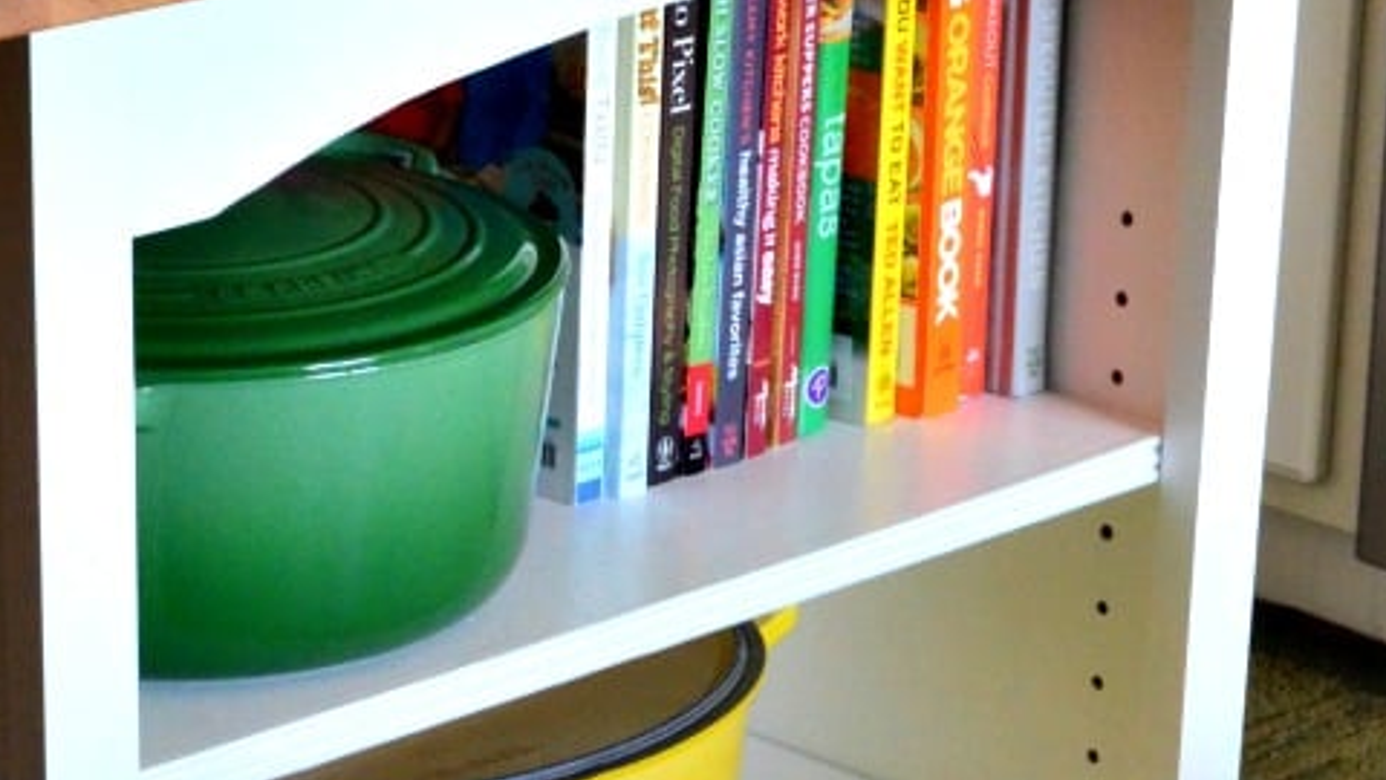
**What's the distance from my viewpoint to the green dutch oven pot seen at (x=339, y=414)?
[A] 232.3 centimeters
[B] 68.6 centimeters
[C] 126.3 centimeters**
[A] 232.3 centimeters

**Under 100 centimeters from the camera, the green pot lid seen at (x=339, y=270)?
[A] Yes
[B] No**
[B] No

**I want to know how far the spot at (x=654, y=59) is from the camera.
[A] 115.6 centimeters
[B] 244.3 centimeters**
[B] 244.3 centimeters

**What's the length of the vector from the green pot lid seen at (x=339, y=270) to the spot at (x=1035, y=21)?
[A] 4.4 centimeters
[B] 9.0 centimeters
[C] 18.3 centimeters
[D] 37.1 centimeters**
[D] 37.1 centimeters

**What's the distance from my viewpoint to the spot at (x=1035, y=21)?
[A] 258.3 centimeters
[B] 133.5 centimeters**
[A] 258.3 centimeters

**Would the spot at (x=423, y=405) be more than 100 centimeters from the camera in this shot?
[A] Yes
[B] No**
[A] Yes

